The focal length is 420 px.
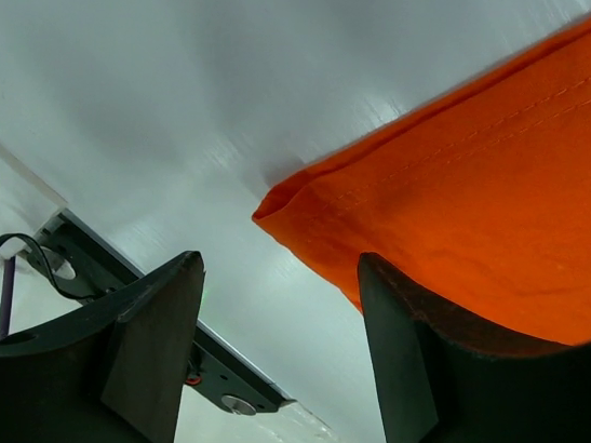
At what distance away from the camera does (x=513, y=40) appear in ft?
0.339

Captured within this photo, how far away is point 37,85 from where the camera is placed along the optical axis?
17.3cm

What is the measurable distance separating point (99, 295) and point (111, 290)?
0.68 inches

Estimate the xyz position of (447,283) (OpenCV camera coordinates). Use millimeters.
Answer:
(60, 24, 167)

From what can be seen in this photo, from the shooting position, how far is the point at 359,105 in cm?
12.9

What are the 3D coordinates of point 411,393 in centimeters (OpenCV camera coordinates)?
(2.3, 3.4, 8.5)

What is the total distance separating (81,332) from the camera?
7.8cm

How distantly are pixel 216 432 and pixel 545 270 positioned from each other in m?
0.389

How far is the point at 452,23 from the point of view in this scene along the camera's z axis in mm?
105

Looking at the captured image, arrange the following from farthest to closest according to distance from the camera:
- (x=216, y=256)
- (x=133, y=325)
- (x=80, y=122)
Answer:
(x=216, y=256)
(x=80, y=122)
(x=133, y=325)

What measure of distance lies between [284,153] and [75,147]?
106 mm

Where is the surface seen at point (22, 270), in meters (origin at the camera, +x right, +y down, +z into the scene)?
(-0.207, 0.037, 0.317)

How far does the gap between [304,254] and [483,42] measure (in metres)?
0.094

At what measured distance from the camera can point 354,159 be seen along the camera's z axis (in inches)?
5.61

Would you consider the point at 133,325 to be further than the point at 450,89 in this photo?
No

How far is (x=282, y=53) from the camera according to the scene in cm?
12.6

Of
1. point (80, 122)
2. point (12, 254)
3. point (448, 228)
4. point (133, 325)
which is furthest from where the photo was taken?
point (12, 254)

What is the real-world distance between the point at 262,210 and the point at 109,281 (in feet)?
0.519

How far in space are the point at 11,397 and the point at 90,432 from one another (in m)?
0.023

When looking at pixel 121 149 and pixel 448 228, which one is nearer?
pixel 448 228

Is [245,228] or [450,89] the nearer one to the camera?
[450,89]

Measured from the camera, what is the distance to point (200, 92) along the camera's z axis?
14.7 centimetres

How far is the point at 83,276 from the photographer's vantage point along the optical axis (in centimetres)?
28.0
